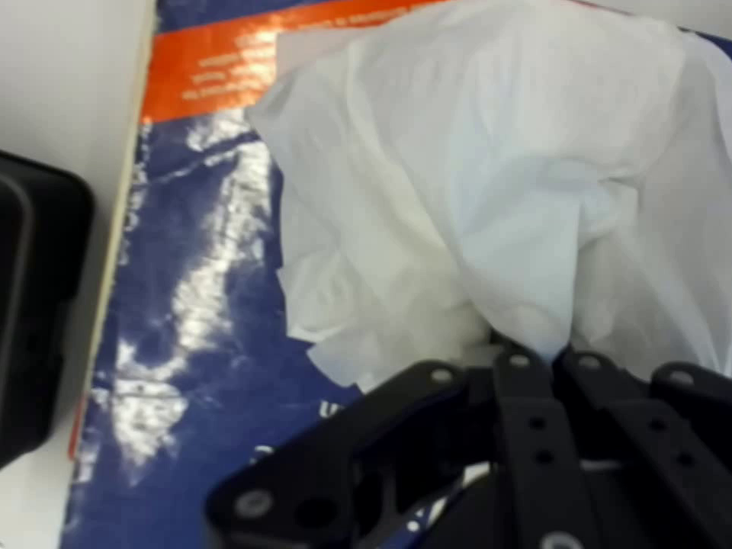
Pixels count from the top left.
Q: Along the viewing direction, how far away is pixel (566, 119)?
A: 132 millimetres.
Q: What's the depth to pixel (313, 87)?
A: 145 millimetres.
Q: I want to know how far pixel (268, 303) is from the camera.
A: 180 millimetres.
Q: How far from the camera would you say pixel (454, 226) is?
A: 130 millimetres.
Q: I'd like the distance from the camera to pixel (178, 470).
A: 195 millimetres.
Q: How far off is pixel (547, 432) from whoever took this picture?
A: 93 millimetres.
